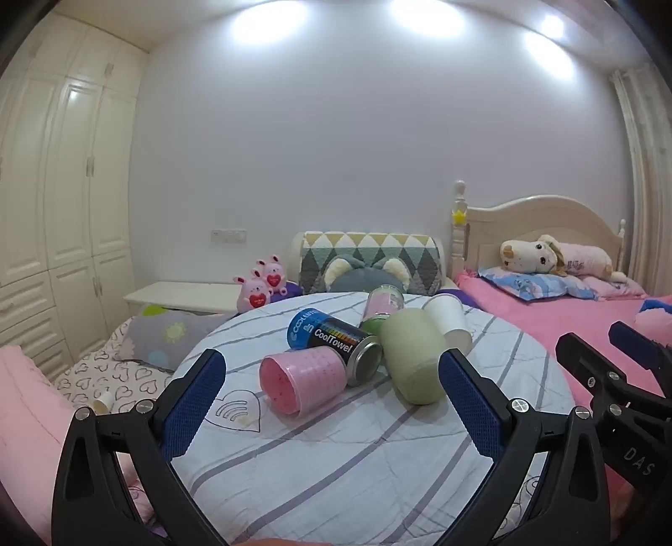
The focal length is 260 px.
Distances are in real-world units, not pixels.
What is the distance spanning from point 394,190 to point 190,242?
1.265 meters

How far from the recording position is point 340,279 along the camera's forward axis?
3.533 feet

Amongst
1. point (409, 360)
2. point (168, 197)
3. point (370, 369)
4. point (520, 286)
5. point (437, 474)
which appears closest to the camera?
point (437, 474)

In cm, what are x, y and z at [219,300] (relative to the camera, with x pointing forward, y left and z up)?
(125.1, 57.8, -12.5)

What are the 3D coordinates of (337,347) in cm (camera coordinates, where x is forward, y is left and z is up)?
(27.2, -0.7, -7.7)

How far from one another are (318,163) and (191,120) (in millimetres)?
912

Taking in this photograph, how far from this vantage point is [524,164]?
1096 mm

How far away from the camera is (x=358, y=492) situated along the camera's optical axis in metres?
0.139

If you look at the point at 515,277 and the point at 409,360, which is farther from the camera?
the point at 515,277

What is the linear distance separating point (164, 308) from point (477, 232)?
1697mm

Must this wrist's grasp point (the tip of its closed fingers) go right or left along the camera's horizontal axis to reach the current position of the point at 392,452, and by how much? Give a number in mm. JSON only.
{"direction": "right", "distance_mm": 53}

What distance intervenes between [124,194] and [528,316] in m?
2.489

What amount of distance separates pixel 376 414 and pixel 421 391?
0.164 feet

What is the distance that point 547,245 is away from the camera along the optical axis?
1007 mm

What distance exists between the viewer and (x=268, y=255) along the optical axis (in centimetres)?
143.3

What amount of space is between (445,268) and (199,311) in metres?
1.219

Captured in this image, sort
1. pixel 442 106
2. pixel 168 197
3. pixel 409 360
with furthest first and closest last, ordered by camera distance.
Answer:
pixel 168 197 > pixel 442 106 > pixel 409 360

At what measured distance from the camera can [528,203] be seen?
1116mm

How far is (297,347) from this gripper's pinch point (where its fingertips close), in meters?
0.199

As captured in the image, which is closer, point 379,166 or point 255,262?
point 379,166

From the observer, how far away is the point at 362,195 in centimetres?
128.4

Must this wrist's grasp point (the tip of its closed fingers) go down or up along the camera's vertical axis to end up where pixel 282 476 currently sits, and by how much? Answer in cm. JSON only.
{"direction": "down", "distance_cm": 11.9}

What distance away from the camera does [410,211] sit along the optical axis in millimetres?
1273

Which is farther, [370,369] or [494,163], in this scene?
[494,163]

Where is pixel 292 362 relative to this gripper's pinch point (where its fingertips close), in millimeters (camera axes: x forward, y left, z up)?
(96, 35, -45)

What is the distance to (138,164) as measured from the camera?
1.371 meters

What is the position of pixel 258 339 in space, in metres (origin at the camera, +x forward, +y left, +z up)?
(0.378, 0.110, -0.097)
